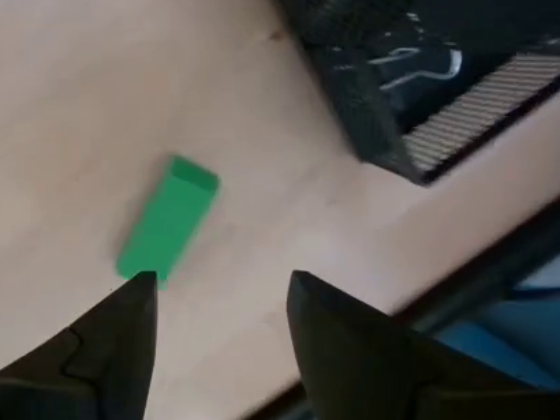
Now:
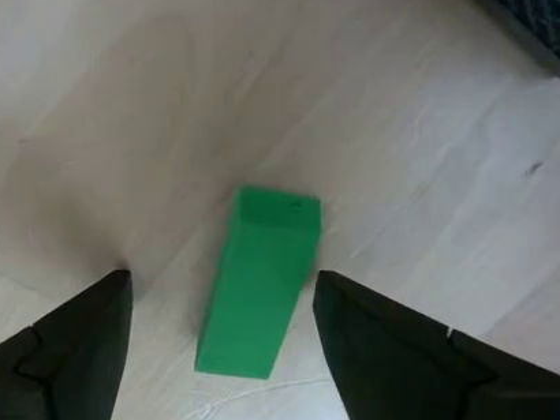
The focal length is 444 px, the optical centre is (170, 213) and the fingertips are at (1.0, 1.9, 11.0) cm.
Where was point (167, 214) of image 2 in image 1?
[118, 165]
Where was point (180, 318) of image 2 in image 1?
[106, 238]
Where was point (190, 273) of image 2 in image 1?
[122, 208]
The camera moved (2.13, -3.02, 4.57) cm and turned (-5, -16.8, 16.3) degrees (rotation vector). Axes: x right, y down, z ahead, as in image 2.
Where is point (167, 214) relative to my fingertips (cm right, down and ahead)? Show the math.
Same point in image 1: (118, 165)
Lens distortion: small
Corrected for the turn = (118, 165) rotated by (5, 16.8, -16.3) degrees = (230, 123)
Shift in y = 123 - 214 = -91 px
Pixels from centre = 123 - 213 = -90 px
Depth = (focal length * move down - pixels from centre * move ahead) / shift = (444 * (-3.02) - (-90) * 4.57) / (-91) = (-1340.88 - (-411.3)) / (-91) = -929.58 / (-91) = 10.2 cm
Right of the camera = (x - centre x) * depth / focal length = (167 - 170) * 10.2 / 444 = -0.1 cm
Down from the camera = (y - centre y) * depth / focal length = (214 - 213) * 10.2 / 444 = 0.0 cm
From the fingertips = (right, down, depth) - fingertips = (-0.1, 0.0, 10.2) - (1.0, 1.9, 11.0) = (-1.1, -1.9, -0.8) cm
Between the fingers? no
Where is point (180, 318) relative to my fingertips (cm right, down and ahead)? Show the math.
Same point in image 1: (106, 238)
Lens distortion: small
Corrected for the turn = (106, 238) rotated by (5, 16.8, -16.3) degrees = (240, 198)
Shift in y = 198 - 318 = -120 px
Pixels from centre = 198 - 213 = -15 px
Depth = (focal length * move down - pixels from centre * move ahead) / shift = (444 * (-3.02) - (-15) * 4.57) / (-120) = (-1340.88 - (-68.55)) / (-120) = -1272.33 / (-120) = 10.6 cm
Right of the camera = (x - centre x) * depth / focal length = (180 - 170) * 10.6 / 444 = 0.2 cm
Down from the camera = (y - centre y) * depth / focal length = (318 - 213) * 10.6 / 444 = 2.5 cm
From the fingertips = (right, down, depth) - fingertips = (0.2, 2.5, 10.6) - (1.0, 1.9, 11.0) = (-0.8, 0.6, -0.4) cm
Between the fingers? yes
